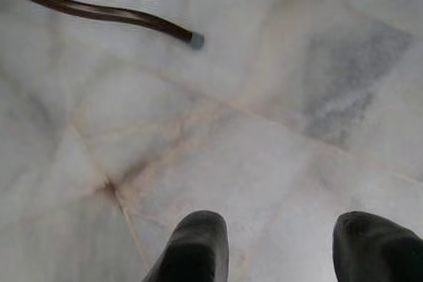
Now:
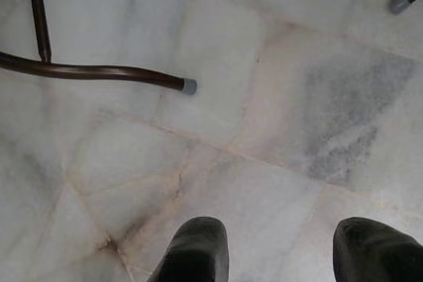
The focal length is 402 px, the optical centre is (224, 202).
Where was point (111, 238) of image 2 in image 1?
[110, 181]
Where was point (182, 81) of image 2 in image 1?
[190, 34]
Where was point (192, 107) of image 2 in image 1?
[198, 61]
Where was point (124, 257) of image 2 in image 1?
[121, 200]
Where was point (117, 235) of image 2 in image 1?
[116, 178]
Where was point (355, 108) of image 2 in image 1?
[353, 74]
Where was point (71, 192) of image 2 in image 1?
[74, 134]
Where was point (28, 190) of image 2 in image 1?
[30, 129]
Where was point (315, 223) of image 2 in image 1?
[308, 178]
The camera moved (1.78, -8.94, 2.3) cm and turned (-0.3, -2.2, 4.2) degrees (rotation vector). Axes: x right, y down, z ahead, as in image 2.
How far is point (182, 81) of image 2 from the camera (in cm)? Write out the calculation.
Same point in image 1: (190, 34)
Lens distortion: small
With the camera's turn undone = (190, 34) rotated by (0.3, 2.2, -4.2) degrees = (193, 34)
Disparity in y = 34 − 81 = -47 px
Pixels from centre = 34 − 202 = -168 px
Depth = (focal length × move down − pixels from centre × move ahead) / disparity = (402 × (-8.94) − (-168) × 2.3) / (-47) = (-3593.88 − (-386.4)) / (-47) = -3207.48 / (-47) = 68.2 cm
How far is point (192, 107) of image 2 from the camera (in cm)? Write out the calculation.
Same point in image 1: (198, 61)
Lens distortion: small
With the camera's turn undone = (198, 61) rotated by (0.3, 2.2, -4.2) degrees = (203, 61)
Disparity in y = 61 − 107 = -46 px
Pixels from centre = 61 − 202 = -141 px
Depth = (focal length × move down − pixels from centre × move ahead) / disparity = (402 × (-8.94) − (-141) × 2.3) / (-46) = (-3593.88 − (-324.3)) / (-46) = -3269.58 / (-46) = 71.1 cm
